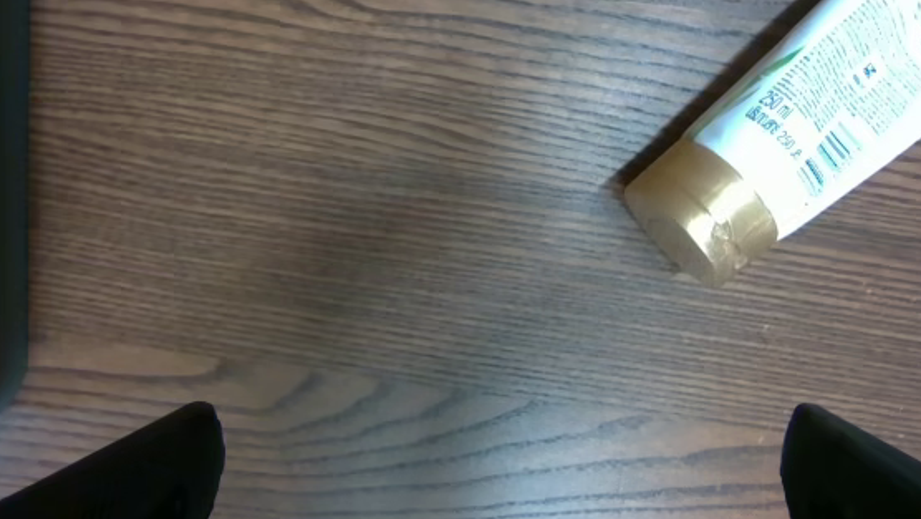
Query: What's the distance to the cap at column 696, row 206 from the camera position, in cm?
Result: 17 centimetres.
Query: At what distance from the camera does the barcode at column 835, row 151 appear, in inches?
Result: The depth is 7 inches.
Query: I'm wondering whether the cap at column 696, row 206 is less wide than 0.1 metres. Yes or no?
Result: Yes.
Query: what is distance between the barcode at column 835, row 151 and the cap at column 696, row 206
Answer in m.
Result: It's about 0.05 metres.
